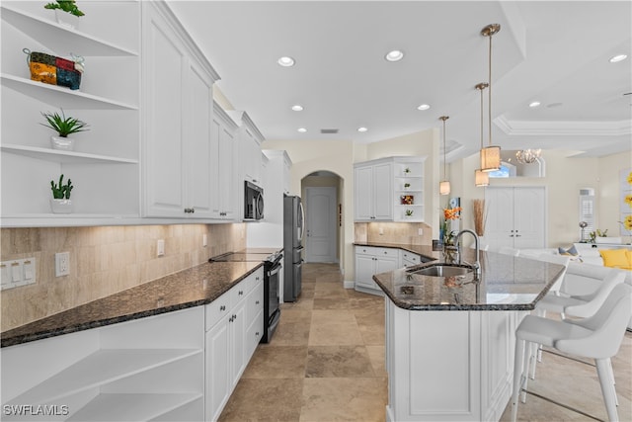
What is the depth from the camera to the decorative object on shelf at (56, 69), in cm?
126.3
